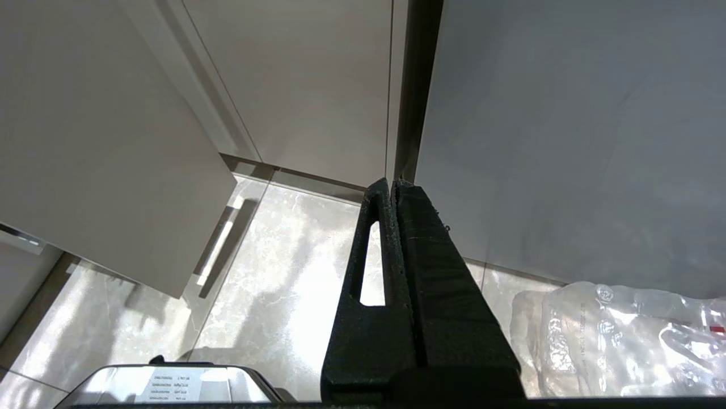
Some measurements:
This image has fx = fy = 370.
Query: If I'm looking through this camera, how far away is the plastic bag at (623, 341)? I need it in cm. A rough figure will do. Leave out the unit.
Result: 70
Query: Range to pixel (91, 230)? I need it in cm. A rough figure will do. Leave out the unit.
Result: 55
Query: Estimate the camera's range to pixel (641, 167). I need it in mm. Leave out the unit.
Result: 447
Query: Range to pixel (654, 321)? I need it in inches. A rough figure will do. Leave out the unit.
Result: 27
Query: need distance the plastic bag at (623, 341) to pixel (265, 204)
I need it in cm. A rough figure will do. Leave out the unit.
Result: 86
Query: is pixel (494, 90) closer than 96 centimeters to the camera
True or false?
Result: True.
